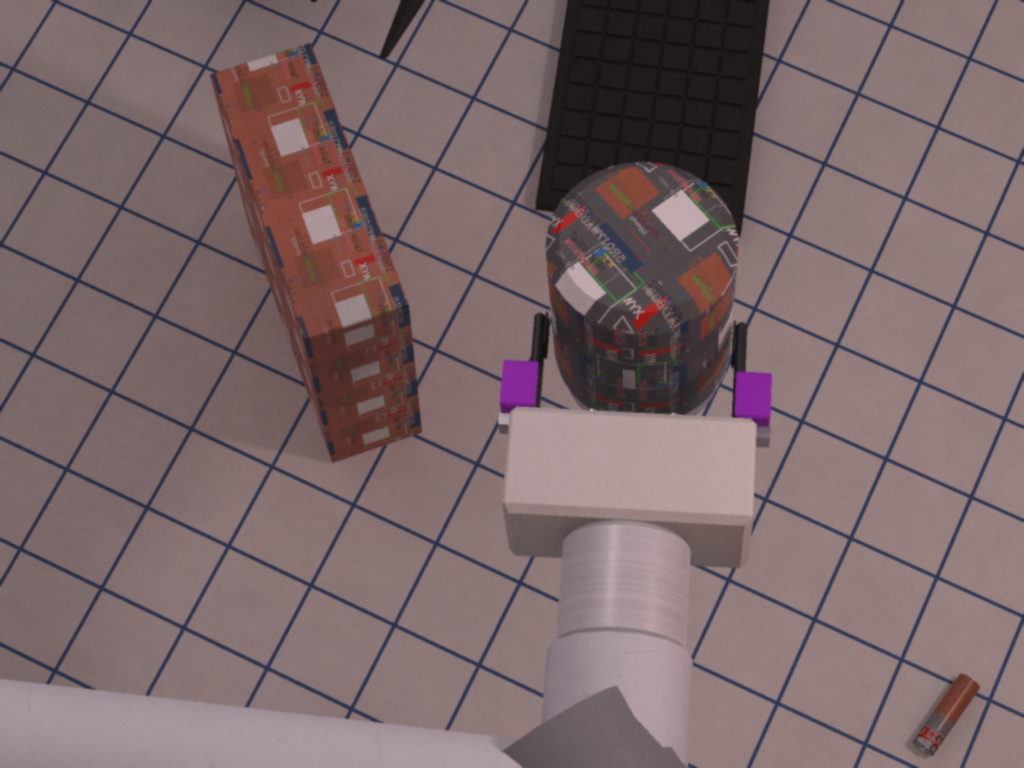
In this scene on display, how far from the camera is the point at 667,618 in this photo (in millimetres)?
888

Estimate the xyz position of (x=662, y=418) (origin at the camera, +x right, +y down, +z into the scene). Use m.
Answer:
(0.062, 0.014, 0.914)

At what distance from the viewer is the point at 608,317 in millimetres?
903

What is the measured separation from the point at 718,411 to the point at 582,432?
1.470ft

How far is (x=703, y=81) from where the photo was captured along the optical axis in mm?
1410

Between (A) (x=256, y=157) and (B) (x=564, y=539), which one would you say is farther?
(A) (x=256, y=157)

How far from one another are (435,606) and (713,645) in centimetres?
16.5

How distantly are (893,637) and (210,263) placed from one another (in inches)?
18.79

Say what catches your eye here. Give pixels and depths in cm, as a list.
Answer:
- box (321, 251): 116.4 cm
- jar (642, 289): 90.4 cm

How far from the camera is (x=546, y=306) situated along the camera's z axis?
137.4 cm

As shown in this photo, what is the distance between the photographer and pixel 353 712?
1.285 metres

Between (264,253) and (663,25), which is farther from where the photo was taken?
(663,25)

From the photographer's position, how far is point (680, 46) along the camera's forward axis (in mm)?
1422

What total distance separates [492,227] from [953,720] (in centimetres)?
41.3

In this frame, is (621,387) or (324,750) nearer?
(324,750)

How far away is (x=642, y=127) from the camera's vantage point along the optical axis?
1399 millimetres

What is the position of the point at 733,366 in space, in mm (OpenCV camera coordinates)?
(96, -8, 961)

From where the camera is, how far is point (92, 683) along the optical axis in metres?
1.291
